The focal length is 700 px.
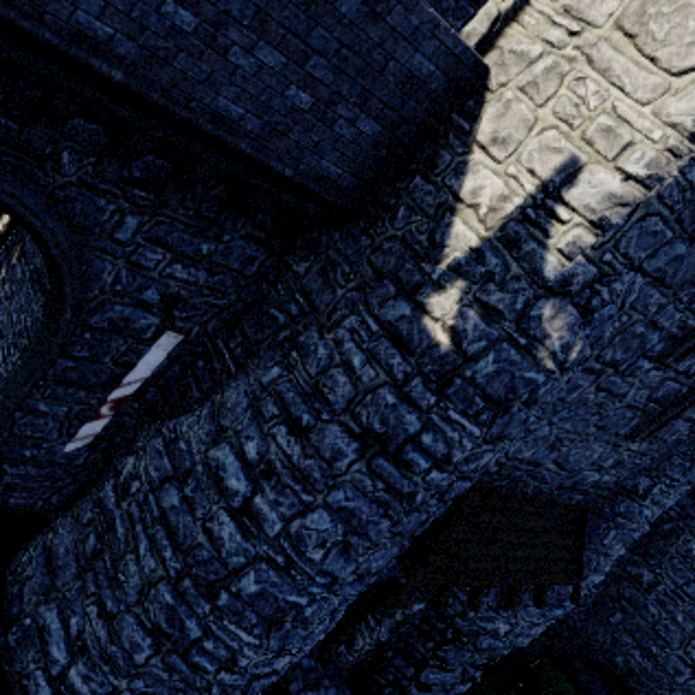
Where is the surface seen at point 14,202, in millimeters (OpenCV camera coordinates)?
(-3909, -1686, 7539)

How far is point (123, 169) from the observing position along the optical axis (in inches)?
316

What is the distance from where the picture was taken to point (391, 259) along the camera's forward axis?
963 centimetres

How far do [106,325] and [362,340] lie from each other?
385 cm

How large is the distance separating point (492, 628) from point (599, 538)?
2941 millimetres

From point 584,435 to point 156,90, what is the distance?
8.81 meters

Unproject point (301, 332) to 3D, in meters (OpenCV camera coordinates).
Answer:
(-0.75, -0.26, 10.32)

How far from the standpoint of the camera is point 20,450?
11.3 m

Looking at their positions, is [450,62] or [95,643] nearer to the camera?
[450,62]

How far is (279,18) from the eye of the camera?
720 centimetres

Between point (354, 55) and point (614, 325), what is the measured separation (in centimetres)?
468

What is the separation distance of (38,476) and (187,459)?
12.6 ft

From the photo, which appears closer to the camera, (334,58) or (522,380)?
(334,58)

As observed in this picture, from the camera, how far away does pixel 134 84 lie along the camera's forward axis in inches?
270

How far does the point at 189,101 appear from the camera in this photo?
24.3ft

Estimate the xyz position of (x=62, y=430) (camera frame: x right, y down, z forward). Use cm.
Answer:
(-487, 141, 1144)

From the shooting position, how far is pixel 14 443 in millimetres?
11107

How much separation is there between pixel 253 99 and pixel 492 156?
10.3 feet

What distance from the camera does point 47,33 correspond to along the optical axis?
19.8 ft

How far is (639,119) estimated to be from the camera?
8060 mm

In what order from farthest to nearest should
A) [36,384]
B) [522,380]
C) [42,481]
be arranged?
[42,481] > [36,384] > [522,380]

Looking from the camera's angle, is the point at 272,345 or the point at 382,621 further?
the point at 382,621

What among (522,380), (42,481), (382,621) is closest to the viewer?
(522,380)
